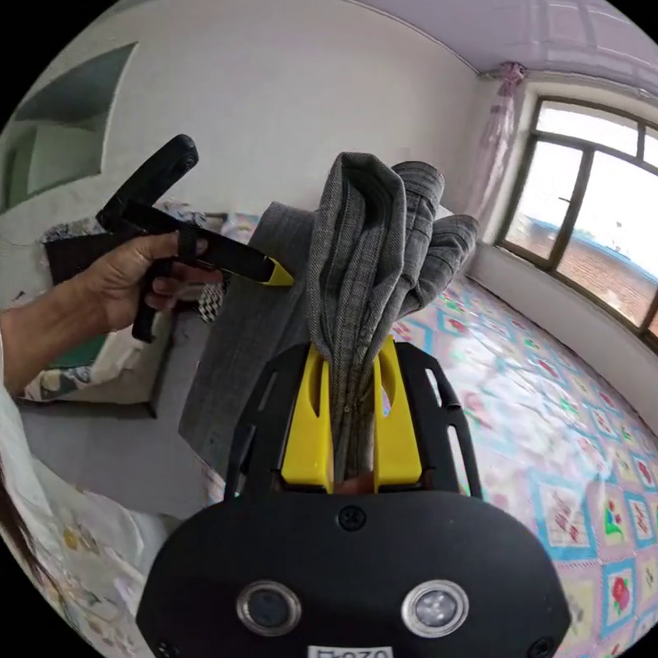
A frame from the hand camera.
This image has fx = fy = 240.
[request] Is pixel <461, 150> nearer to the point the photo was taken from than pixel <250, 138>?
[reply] No
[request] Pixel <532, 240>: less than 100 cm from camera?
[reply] No
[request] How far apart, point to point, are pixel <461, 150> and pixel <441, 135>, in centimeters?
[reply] 23 cm
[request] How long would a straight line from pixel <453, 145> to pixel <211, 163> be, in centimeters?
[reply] 176 cm
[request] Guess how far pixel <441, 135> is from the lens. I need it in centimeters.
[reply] 132 cm
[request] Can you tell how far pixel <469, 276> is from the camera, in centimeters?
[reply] 160 cm
